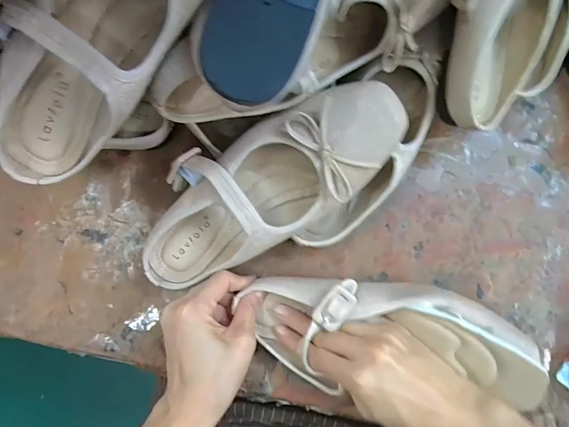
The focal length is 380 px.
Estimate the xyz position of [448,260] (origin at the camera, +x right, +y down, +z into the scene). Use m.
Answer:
(0.150, 0.043, 0.356)

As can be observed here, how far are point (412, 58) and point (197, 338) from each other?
28.1cm

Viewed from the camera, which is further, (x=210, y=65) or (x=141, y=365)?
(x=141, y=365)

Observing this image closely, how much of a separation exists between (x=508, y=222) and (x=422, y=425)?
0.639 ft

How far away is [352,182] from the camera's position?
290mm

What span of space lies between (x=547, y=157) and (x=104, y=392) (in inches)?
55.71

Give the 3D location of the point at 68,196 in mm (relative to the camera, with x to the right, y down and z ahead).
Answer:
(-207, -16, 358)

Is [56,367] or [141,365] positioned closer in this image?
[141,365]

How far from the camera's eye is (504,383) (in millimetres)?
290

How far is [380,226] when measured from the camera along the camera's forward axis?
0.356 meters

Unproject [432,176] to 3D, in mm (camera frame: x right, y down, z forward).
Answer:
(137, -34, 362)

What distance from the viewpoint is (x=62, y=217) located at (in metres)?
0.356

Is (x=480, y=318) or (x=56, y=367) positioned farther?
(x=56, y=367)

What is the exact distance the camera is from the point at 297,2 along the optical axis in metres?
0.204

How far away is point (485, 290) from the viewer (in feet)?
1.144

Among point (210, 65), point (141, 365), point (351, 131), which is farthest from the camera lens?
point (141, 365)

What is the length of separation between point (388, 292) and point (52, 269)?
12.03 inches

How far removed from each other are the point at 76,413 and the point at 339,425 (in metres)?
1.220

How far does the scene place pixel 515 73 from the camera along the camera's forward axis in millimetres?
319

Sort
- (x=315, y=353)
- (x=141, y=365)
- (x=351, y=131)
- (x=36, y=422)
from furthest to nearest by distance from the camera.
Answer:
1. (x=36, y=422)
2. (x=141, y=365)
3. (x=315, y=353)
4. (x=351, y=131)

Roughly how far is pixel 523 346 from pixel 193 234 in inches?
10.85

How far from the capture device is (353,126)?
27.7 centimetres

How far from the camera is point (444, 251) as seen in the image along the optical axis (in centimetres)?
35.6
